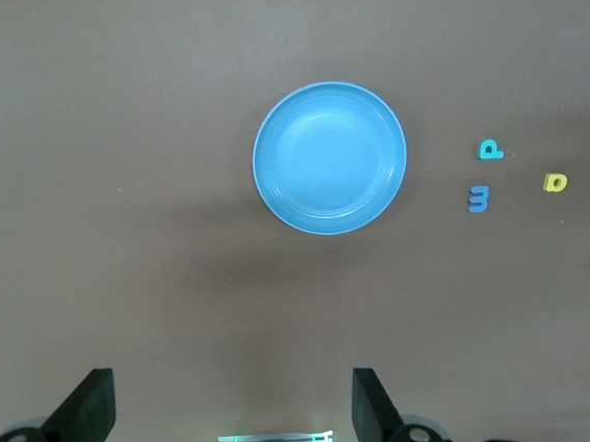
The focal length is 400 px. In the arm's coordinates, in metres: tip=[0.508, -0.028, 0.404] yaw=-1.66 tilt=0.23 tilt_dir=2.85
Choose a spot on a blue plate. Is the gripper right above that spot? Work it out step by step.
Blue plate: pixel (330, 157)
Spot straight below the gripper: (265, 182)
Offset right in the picture ≈ 0.086 m
Offset up in the picture ≈ 0.030 m
Picture right, in the arm's axes = (cos(yaw), sin(yaw)) = (cos(-1.66), sin(-1.66)) = (-0.089, -0.996)
Picture up, in the arm's axes = (-sin(yaw), cos(yaw)) = (0.996, -0.089)
Move = offset right · picture right + offset up · picture up = 0.086 · (-0.089, -0.996) + 0.030 · (0.996, -0.089) = (0.022, -0.088) m
New position = tip + move = (0.508, -0.028) + (0.022, -0.088) = (0.530, -0.116) m
Distance to move = √(0.022² + (-0.088)²) = 0.091 m
Lined up (within 0.02 m)? 0.091 ≥ 0.02, so no
